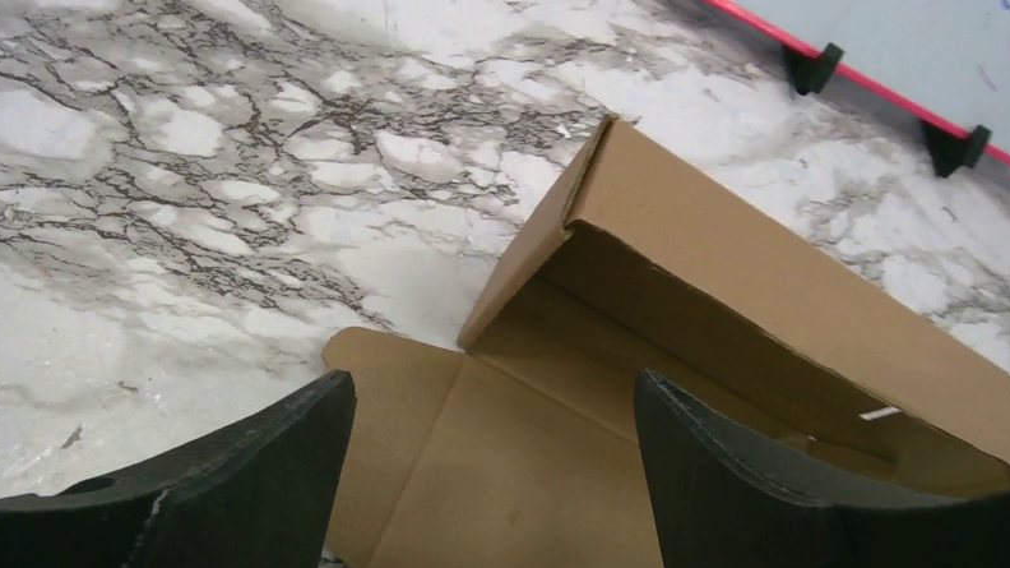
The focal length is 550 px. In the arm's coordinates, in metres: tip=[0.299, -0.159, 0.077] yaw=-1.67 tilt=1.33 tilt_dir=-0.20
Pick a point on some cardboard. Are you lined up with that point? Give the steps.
Cardboard: at (492, 517)
Going straight down, the gripper lands at: (428, 434)
Offset right in the picture: about 0.026 m
Offset up in the picture: about -0.028 m
Picture right, in the arm's axes = (cos(yaw), sin(yaw)) = (cos(-1.67), sin(-1.67)) = (-0.099, -0.995)
Picture up, in the arm's axes = (-sin(yaw), cos(yaw)) = (0.995, -0.099)
Move = offset right * picture right + offset up * picture up = 0.026 * (-0.099, -0.995) + (-0.028) * (0.995, -0.099) = (-0.030, -0.023) m
New position = tip + move = (0.299, -0.159) + (-0.030, -0.023) = (0.269, -0.182) m
Distance to move = sqrt((-0.030)^2 + (-0.023)^2) = 0.038 m
Lined up (within 0.02 m)? 0.038 >= 0.02, so no
